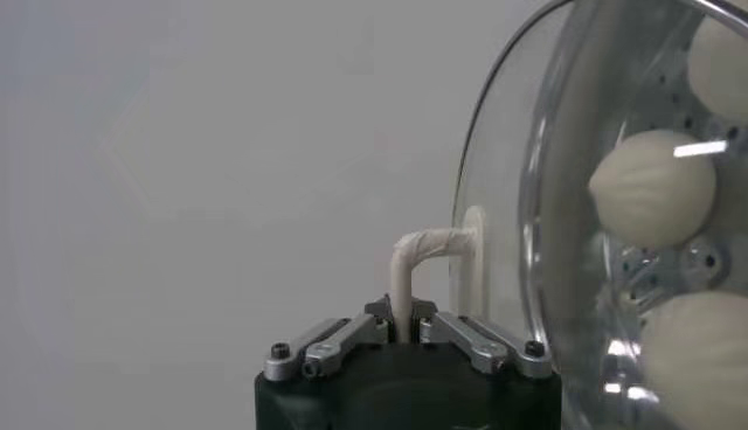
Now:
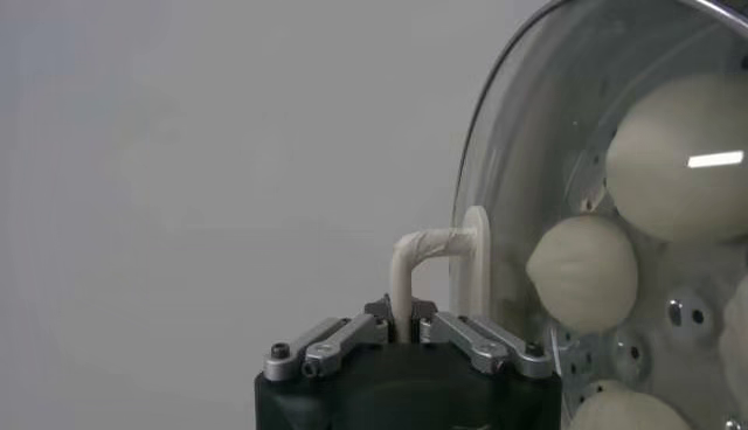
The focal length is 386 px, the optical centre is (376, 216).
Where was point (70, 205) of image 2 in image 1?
[115, 157]
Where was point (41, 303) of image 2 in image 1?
[88, 253]
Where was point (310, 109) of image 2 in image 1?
[348, 65]
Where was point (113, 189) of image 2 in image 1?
[156, 143]
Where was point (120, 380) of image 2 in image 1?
[162, 331]
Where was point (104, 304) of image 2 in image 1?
[147, 256]
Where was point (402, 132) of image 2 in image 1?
[440, 89]
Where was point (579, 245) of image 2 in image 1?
[650, 153]
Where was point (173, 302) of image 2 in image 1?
[213, 255]
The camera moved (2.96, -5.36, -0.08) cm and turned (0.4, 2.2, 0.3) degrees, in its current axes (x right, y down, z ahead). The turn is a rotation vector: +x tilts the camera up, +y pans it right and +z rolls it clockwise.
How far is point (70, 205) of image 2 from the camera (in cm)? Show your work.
Match in image 1: (115, 157)
Lens distortion: small
Without the rotation = (115, 157) rotated by (-0.4, -2.2, -0.3) degrees = (93, 160)
Shift in y = 160 - 205 = -45 px
Pixels from centre = 160 - 216 = -56 px
Depth = (focal length * move down - pixels from centre * move ahead) / shift = (386 * (-5.36) - (-56) * (-0.08)) / (-45) = (-2068.96 - 4.48) / (-45) = -2073.44 / (-45) = 46.1 cm
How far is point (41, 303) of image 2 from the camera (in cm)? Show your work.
Match in image 1: (88, 253)
Lens distortion: small
Without the rotation = (88, 253) rotated by (-0.4, -2.2, -0.3) degrees = (64, 258)
Shift in y = 258 - 303 = -45 px
Pixels from centre = 258 - 216 = 42 px
Depth = (focal length * move down - pixels from centre * move ahead) / shift = (386 * (-5.36) - 42 * (-0.08)) / (-45) = (-2068.96 - (-3.36)) / (-45) = -2065.6 / (-45) = 45.9 cm
